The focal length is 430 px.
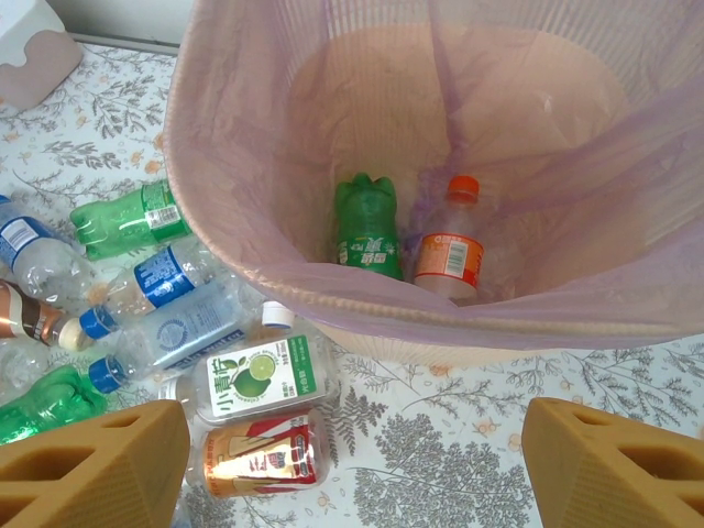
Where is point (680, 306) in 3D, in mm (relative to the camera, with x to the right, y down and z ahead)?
(101, 13, 133)

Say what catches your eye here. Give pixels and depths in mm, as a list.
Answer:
- orange-capped bottle [448,259]: 380 mm
- green bottle [369,226]: 401 mm

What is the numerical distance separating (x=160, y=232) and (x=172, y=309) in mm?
89

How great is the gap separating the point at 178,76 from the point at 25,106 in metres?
0.532

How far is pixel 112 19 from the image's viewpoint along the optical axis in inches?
23.66

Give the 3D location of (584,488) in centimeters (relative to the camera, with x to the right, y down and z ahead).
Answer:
(3.8, 3.8, 7.1)

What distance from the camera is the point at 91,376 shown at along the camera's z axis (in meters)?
0.389

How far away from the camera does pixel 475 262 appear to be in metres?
0.388

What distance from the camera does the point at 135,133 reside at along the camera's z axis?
532mm

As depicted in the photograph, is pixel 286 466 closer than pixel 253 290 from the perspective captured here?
Yes

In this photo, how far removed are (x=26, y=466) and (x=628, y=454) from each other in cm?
9.7

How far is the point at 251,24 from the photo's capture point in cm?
21.4

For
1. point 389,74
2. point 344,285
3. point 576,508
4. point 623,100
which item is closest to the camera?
point 576,508

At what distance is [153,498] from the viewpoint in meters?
0.080

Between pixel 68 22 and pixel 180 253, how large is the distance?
476mm

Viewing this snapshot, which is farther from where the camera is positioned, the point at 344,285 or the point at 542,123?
the point at 542,123

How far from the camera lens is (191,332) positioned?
1.268 feet

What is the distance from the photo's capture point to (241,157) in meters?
0.207
